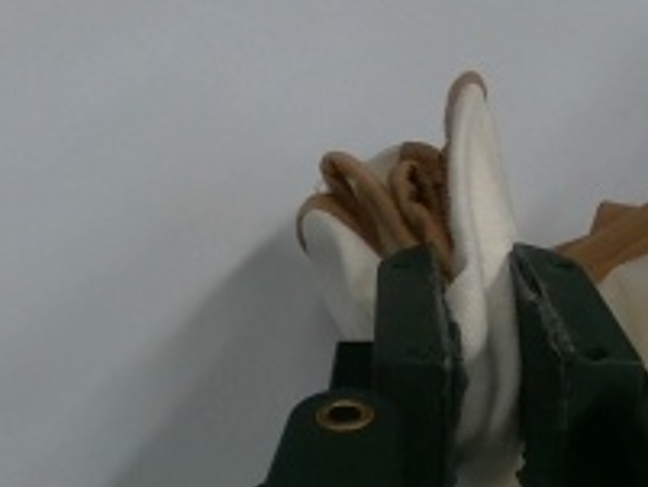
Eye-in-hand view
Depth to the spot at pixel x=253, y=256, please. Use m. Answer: 0.211
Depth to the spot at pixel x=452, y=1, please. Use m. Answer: 0.302
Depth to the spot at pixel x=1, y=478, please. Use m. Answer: 0.167
